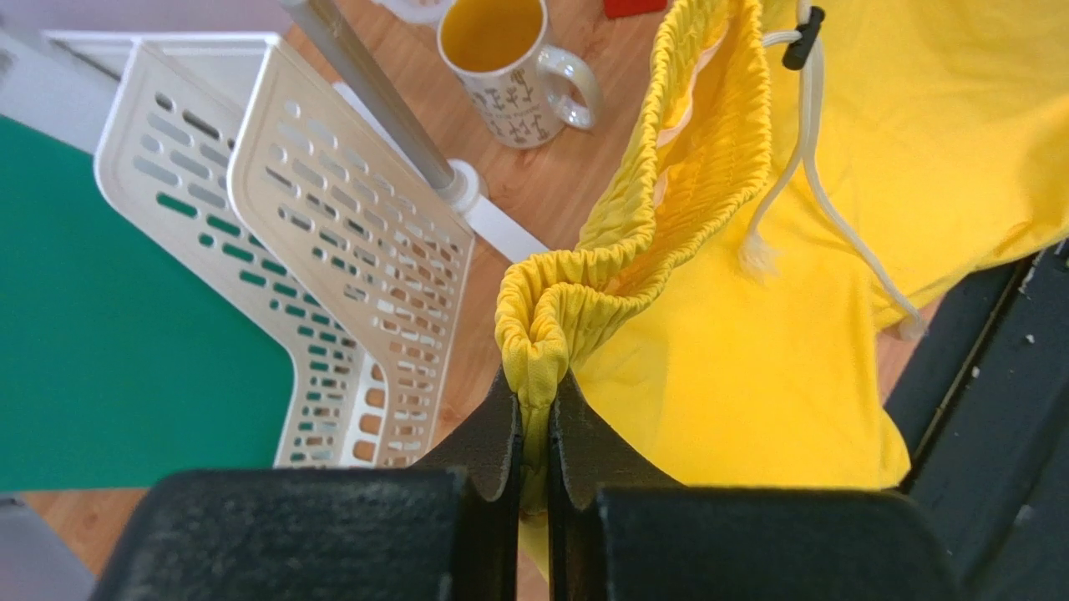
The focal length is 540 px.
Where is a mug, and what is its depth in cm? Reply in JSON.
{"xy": [515, 100], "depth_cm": 43.3}
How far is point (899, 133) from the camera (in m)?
0.38
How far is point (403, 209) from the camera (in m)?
0.38
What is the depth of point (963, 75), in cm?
37.4
